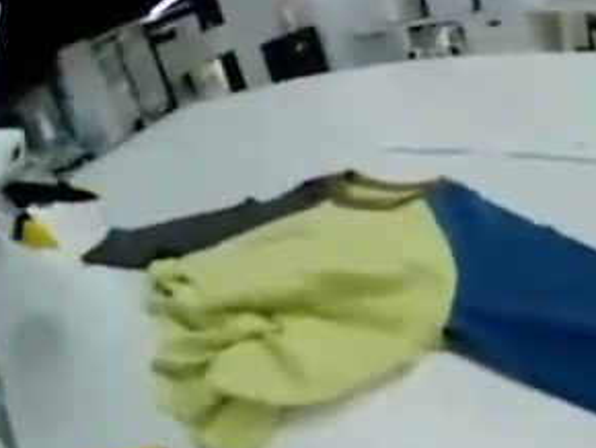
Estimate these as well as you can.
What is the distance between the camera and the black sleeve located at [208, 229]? 0.544 m
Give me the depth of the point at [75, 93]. 4.862 m
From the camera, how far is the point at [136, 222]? 0.700 m
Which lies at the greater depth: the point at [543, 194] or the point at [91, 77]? The point at [91, 77]
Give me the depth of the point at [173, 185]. 0.798 m
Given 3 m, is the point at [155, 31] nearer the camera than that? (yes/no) No
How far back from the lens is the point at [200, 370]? 0.297 m
